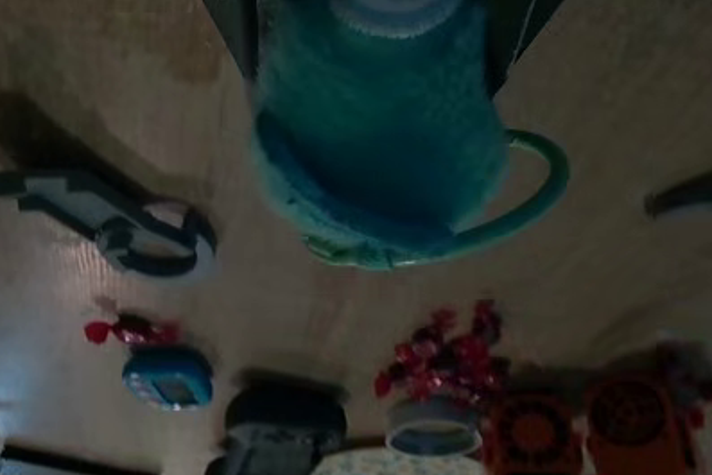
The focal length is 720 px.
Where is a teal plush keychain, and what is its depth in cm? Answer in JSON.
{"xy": [382, 144], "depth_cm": 6.9}
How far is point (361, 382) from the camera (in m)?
0.51
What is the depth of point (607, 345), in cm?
45.3
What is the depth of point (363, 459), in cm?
62.4
